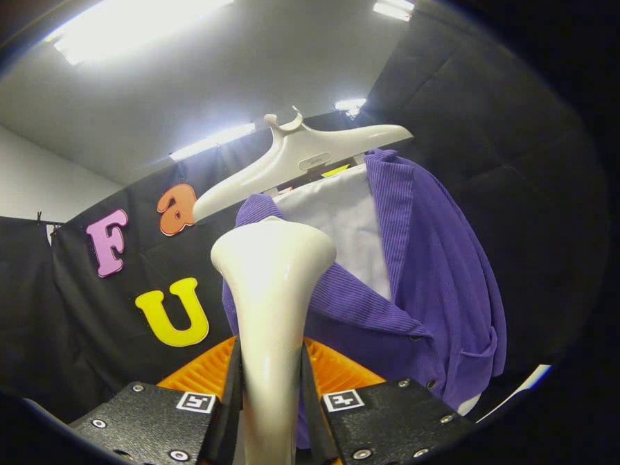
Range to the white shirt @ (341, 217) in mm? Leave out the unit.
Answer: 287
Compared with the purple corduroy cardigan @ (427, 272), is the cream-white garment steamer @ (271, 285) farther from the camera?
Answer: No.
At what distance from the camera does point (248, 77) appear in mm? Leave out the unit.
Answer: 1616
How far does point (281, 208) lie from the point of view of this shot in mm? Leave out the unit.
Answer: 280
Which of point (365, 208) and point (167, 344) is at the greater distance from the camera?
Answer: point (167, 344)
